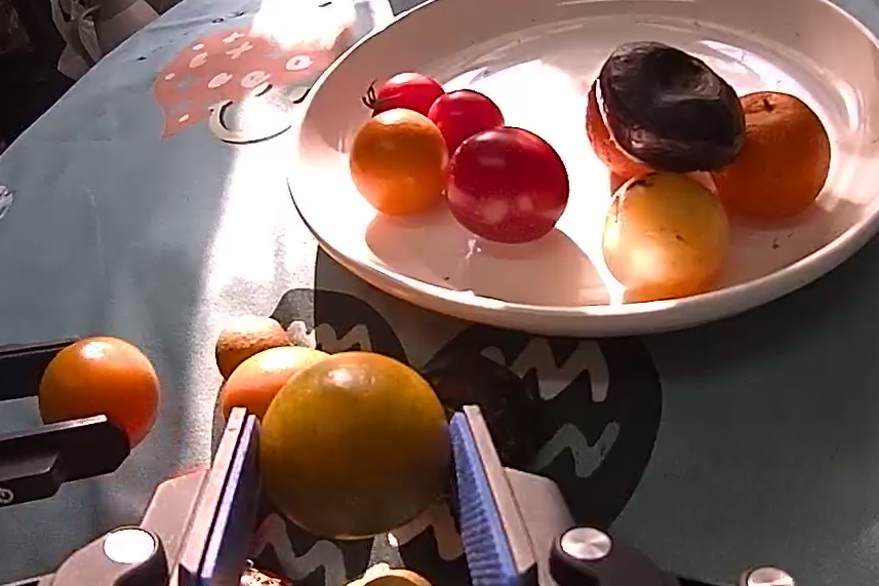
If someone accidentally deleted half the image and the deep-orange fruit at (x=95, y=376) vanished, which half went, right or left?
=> left
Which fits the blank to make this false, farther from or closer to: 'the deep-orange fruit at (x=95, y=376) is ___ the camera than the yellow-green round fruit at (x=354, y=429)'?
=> closer to
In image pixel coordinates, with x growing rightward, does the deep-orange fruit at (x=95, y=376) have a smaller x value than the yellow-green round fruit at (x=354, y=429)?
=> yes
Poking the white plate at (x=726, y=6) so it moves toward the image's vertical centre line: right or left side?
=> right
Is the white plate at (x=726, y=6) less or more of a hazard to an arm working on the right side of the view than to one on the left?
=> more
